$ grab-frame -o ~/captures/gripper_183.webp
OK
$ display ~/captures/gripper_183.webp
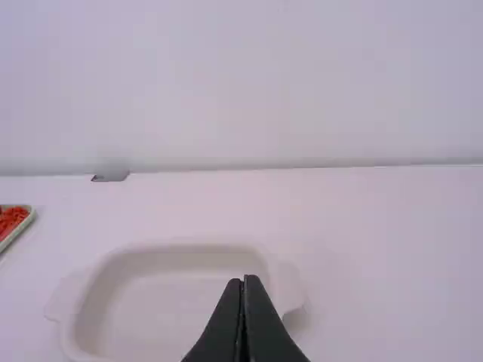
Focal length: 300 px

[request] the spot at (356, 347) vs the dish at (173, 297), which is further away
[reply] It's the dish at (173, 297).
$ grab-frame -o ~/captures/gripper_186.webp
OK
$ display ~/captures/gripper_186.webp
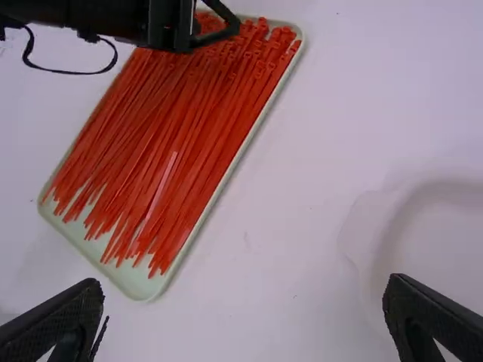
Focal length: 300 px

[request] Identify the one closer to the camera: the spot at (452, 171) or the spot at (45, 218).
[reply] That would be the spot at (452, 171).
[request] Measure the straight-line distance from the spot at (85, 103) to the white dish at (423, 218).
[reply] That's roughly 49.2 cm.
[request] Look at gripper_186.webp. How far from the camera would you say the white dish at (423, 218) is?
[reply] It's about 25.1 cm away.
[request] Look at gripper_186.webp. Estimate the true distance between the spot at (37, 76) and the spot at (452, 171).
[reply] Around 67.4 cm.
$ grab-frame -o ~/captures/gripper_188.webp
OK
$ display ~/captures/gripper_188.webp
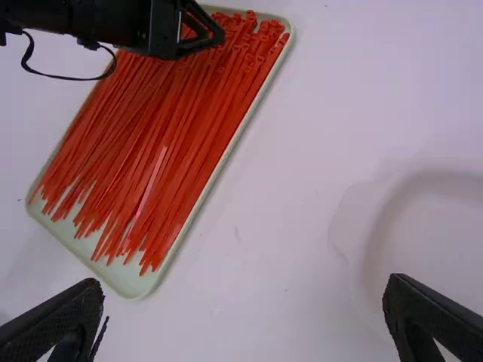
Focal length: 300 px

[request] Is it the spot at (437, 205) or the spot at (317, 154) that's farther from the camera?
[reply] The spot at (317, 154) is the farther one.
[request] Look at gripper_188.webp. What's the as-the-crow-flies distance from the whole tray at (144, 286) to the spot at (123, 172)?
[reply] They're about 14.3 cm apart.
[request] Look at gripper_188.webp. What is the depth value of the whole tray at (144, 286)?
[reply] Close to 31.8 cm.
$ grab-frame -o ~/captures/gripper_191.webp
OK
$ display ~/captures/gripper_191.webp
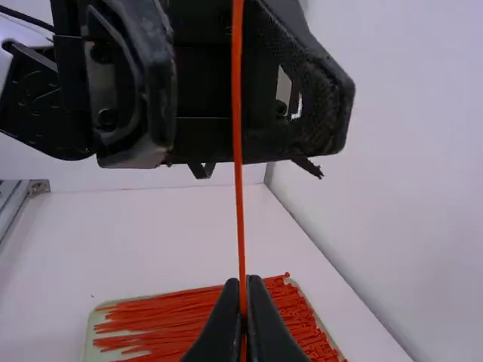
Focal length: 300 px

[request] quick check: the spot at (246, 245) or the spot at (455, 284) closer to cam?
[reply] the spot at (455, 284)
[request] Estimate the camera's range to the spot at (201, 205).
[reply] I'd estimate 80.8 cm.
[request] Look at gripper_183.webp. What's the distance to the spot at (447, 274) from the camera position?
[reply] 34.5 cm.
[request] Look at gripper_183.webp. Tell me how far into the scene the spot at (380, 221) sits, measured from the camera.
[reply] Looks like 43.2 cm.
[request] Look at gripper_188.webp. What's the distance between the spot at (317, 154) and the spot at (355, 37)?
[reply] About 14.4 cm.
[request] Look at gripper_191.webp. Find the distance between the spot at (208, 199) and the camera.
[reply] Roughly 84.3 cm.
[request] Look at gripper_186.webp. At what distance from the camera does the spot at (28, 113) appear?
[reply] It's about 52.6 cm away.
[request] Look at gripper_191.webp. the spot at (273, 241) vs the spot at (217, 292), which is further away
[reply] The spot at (273, 241) is deeper.
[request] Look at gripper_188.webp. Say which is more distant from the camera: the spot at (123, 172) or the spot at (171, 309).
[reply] The more distant is the spot at (123, 172).
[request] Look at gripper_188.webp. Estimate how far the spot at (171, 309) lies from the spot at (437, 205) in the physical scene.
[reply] It comes to 26.9 cm.
